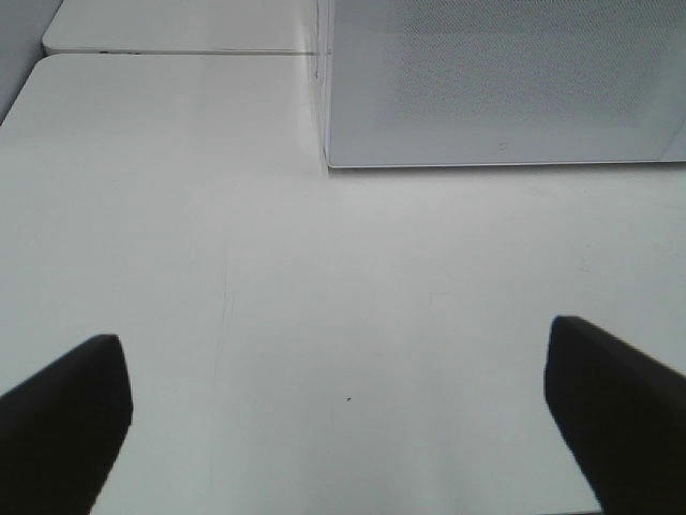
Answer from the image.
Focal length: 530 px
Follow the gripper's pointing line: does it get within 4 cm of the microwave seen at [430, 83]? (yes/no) no
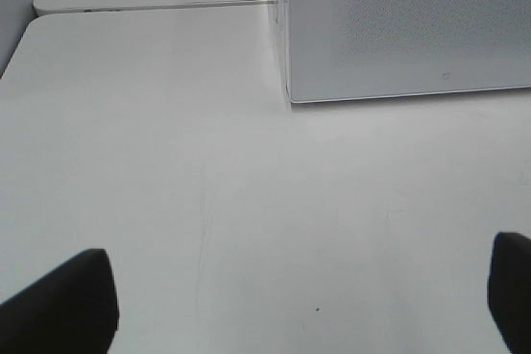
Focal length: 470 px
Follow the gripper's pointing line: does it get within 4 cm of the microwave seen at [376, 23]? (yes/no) no
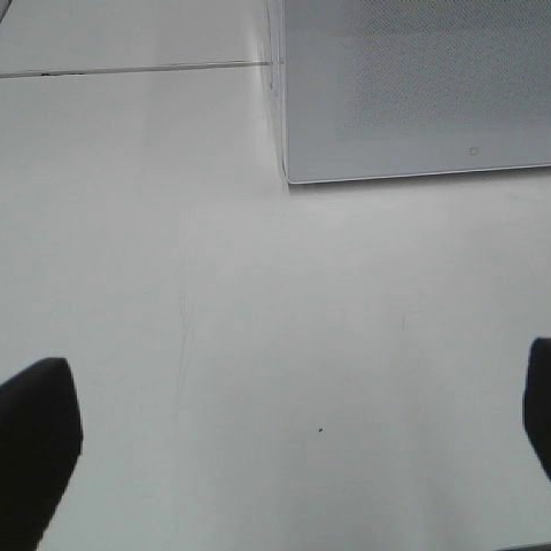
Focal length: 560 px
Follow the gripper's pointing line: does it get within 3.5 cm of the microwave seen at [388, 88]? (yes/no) no
